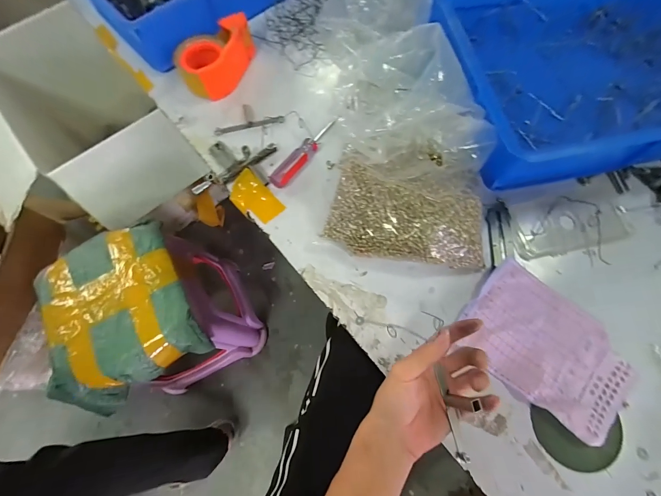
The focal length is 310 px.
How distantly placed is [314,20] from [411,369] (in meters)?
0.634

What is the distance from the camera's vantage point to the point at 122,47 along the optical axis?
1.926 ft

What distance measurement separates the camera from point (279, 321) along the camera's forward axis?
1.087 m

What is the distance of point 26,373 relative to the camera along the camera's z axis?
3.013 ft

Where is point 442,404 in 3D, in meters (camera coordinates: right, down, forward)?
(0.113, 0.158, 0.306)

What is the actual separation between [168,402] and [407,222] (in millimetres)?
1030

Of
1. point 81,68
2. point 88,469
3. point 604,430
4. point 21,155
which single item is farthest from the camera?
point 81,68

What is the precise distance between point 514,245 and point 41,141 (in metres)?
1.390

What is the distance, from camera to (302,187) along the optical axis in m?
0.488

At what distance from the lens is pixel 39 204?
3.103 feet

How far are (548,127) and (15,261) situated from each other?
46.87 inches

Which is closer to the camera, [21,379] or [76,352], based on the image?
[76,352]

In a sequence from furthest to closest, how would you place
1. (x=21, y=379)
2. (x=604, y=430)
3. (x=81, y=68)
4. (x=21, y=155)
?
(x=81, y=68) → (x=21, y=379) → (x=21, y=155) → (x=604, y=430)

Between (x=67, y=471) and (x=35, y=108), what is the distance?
1.048 metres

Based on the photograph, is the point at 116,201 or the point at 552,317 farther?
the point at 116,201

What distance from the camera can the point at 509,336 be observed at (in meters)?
0.399

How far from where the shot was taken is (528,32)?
0.570 metres

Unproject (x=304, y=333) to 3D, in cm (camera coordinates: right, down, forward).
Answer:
(-8.9, 30.2, 107.8)

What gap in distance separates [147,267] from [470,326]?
651 millimetres

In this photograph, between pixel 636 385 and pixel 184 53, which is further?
pixel 184 53

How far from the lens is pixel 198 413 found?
0.991m

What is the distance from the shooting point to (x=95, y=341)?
2.070 feet

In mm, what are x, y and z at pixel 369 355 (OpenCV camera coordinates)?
(51, 142, 398)
